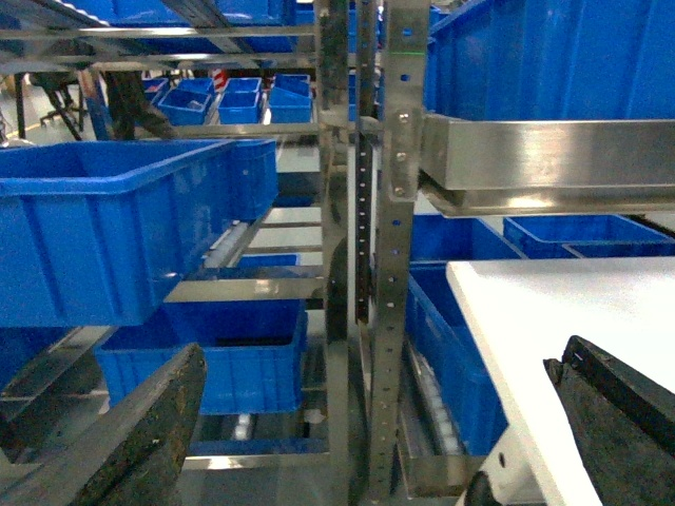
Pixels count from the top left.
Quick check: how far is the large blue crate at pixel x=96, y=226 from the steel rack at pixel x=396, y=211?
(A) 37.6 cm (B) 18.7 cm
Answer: (A) 37.6 cm
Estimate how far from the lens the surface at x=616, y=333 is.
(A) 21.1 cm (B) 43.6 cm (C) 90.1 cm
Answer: (B) 43.6 cm
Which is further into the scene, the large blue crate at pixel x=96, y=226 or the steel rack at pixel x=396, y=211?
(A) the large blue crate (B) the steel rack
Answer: (B) the steel rack
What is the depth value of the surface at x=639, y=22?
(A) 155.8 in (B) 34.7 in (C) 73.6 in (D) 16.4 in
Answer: (D) 16.4 in
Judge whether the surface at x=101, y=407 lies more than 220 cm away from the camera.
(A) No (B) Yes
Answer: (A) No
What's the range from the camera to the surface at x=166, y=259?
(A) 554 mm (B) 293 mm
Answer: (A) 554 mm
